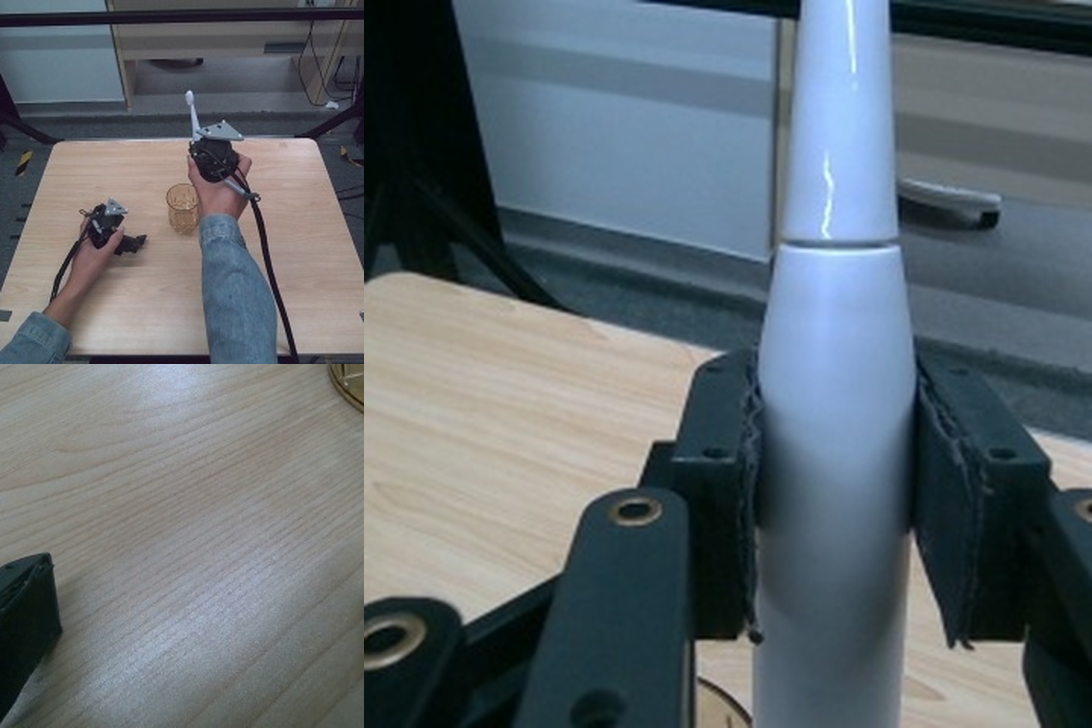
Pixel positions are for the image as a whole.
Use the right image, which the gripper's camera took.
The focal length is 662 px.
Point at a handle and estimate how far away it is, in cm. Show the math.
Pixel: (832, 304)
Opposite edges: (759, 362), (914, 365)
Size in pixels = √((914 - 759)² + (365 - 362)²) = 155 px
Physical size ≈ 2.1 cm
Depth = focal length × physical size / size in pixels = 662 × 2.1 / 155 = 9.0 cm
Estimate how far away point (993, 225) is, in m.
1.82
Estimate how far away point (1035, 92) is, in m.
1.14
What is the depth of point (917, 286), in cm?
158.6
